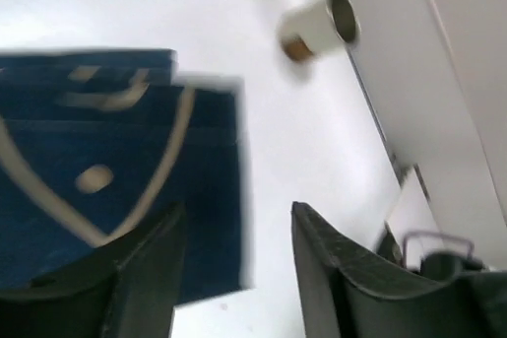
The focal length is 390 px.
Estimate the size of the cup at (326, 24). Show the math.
True span ≈ 10.8 cm
Opposite edges: (283, 46), (353, 11)
Span in the image = √((353 − 283)² + (46 − 11)²) = 78 px
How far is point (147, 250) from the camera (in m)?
0.097
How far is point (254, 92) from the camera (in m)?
0.469
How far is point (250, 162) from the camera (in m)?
0.442
